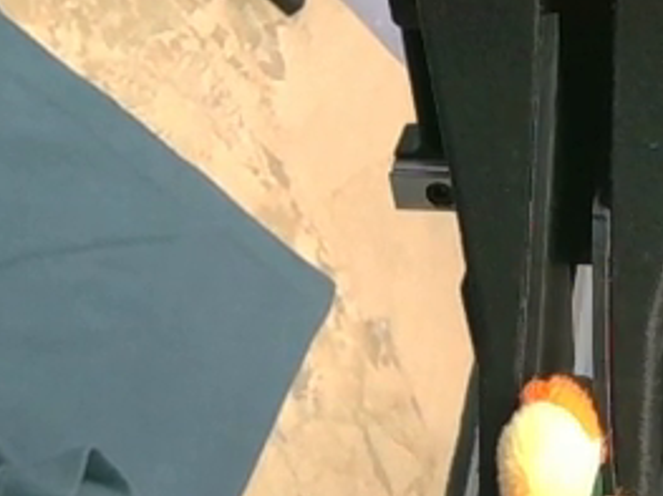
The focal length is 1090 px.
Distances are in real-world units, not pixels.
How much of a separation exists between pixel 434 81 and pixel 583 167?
26 millimetres

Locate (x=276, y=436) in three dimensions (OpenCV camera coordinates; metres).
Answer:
(-0.021, 0.078, 0.464)

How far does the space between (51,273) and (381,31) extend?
328 millimetres

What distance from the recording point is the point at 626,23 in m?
0.147

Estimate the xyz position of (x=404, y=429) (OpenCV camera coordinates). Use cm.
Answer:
(3.5, 8.6, 52.2)

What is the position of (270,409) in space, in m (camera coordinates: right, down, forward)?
(-0.023, 0.067, 0.469)

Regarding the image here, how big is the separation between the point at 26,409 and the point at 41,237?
7.1cm

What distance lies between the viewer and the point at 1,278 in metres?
0.414

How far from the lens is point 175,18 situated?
563 mm

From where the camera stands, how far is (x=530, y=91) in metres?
0.153

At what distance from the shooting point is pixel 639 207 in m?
0.148

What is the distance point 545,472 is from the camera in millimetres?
125

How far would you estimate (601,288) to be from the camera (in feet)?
0.494

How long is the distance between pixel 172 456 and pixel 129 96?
16.9 cm

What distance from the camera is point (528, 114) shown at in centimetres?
15.4

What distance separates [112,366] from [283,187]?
15.8 cm

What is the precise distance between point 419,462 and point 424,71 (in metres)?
0.372

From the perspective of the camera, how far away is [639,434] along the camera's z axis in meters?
0.146
